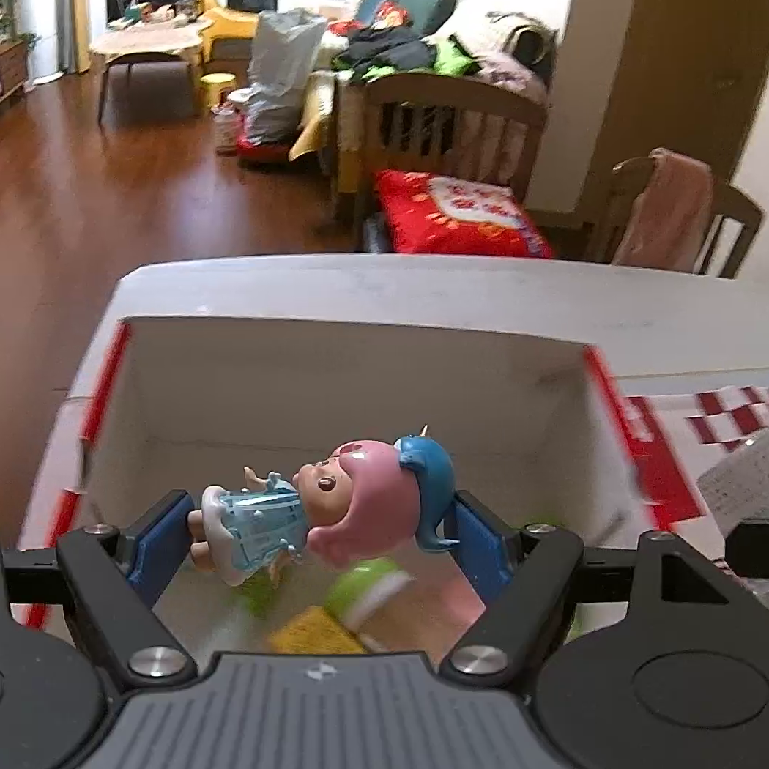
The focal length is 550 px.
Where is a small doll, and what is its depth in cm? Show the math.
Pixel: (347, 507)
Edge pixels: (190, 530), (453, 486)
Apparent size = √((453 - 190)² + (530 - 486)²) = 267 px
Actual size ≈ 6.7 cm
Distance = focal length × actual size / apparent size = 550 × 6.7 / 267 = 13.8 cm
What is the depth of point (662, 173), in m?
0.89
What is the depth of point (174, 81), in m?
3.42
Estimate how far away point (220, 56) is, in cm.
387.9
